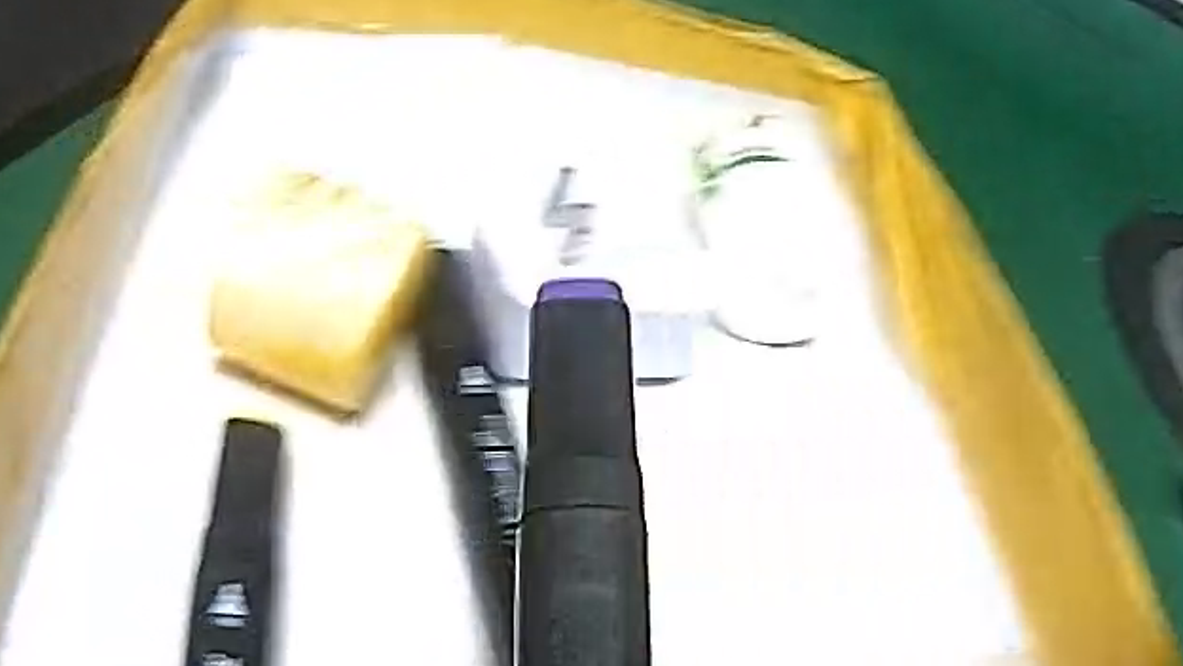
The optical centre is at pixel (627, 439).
<question>Give the yellow sponge's coordinates in the camera frame, in millimeters, with axes x right, y down, z forward.</question>
<answer>(-45, -21, 193)</answer>
